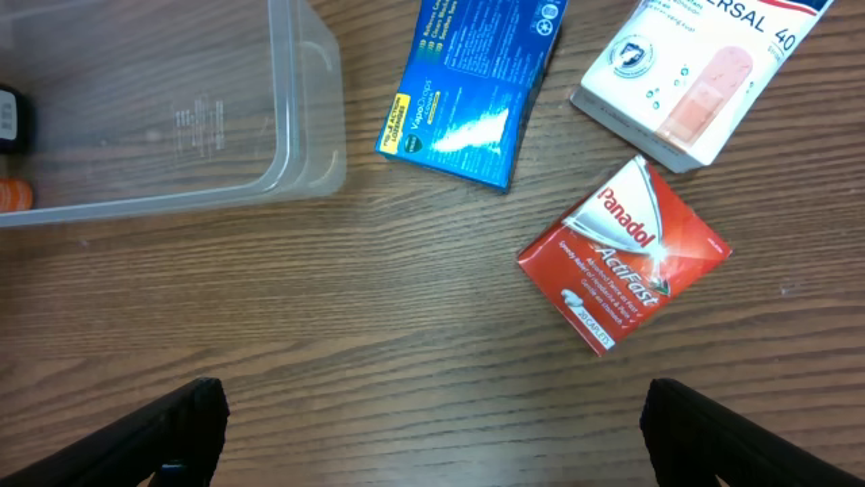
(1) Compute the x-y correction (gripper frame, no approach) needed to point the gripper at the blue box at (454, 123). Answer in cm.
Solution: Go 1.4 centimetres to the right and 2.9 centimetres up.
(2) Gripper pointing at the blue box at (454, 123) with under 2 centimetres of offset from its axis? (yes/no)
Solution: no
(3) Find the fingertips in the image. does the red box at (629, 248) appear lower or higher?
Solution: The red box at (629, 248) is higher in the image.
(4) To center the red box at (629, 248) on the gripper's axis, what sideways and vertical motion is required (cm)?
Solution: In the gripper's frame, pointing the fingers straight at the red box at (629, 248) calls for a shift of 10.6 centimetres to the right and 2.9 centimetres down.
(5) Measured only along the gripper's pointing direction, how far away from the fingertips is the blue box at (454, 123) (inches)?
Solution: Around 7.2 inches to go.
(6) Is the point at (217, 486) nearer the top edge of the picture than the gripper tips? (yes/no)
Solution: No.
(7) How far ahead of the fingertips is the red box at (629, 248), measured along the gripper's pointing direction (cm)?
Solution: 14.0 centimetres or so.
